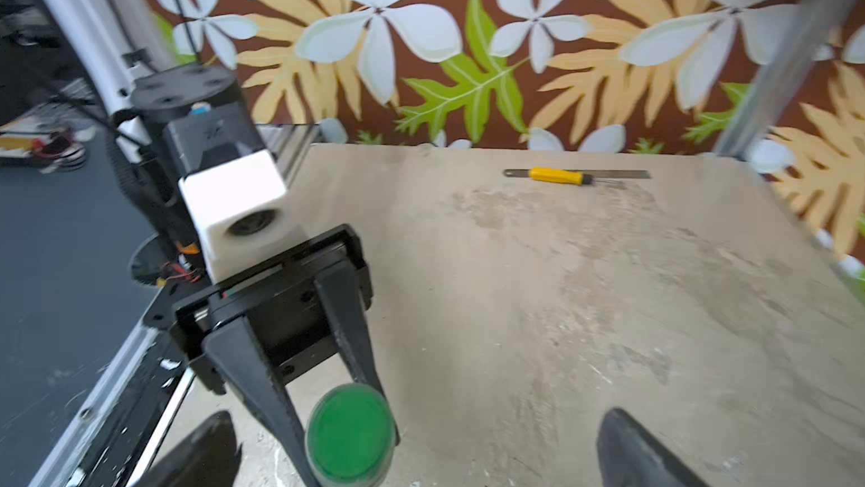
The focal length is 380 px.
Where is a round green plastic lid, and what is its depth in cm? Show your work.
Pixel: (351, 424)
Endpoints: (307, 435), (393, 435)
Apparent size = 393 − 307 = 86 px
True size ≈ 3.2 cm
Distance = focal length × true size / apparent size = 380 × 3.2 / 86 = 14.1 cm
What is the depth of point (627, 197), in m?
0.547
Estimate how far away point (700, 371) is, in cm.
36.8
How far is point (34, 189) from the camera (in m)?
0.582
